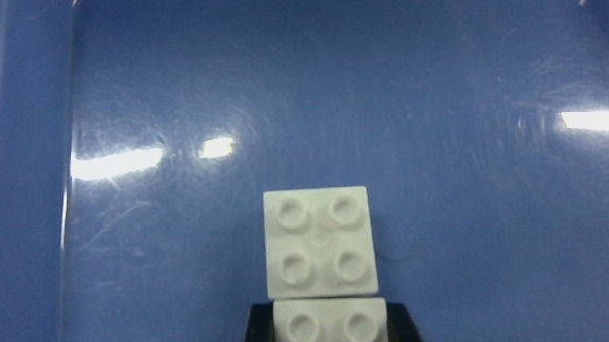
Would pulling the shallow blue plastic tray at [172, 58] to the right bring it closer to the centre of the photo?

Yes.

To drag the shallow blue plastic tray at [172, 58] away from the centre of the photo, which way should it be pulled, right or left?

Left.

